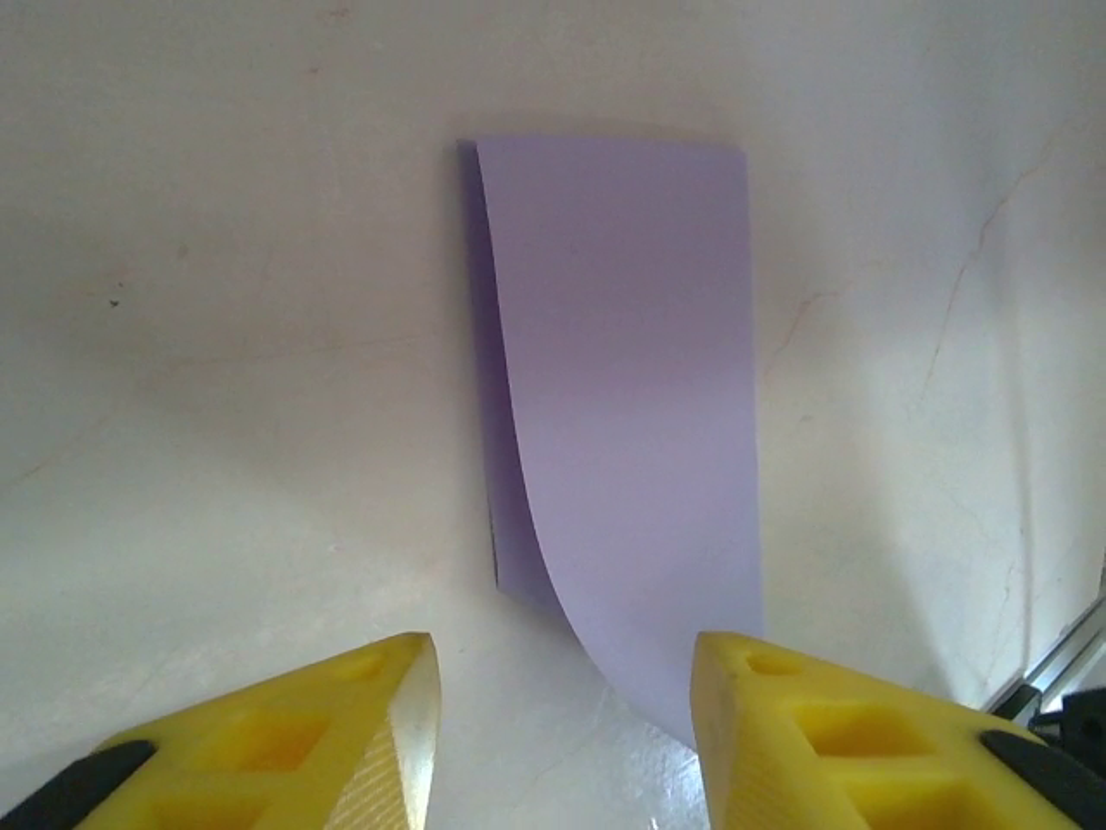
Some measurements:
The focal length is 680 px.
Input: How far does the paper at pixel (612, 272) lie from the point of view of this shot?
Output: About 176 mm.
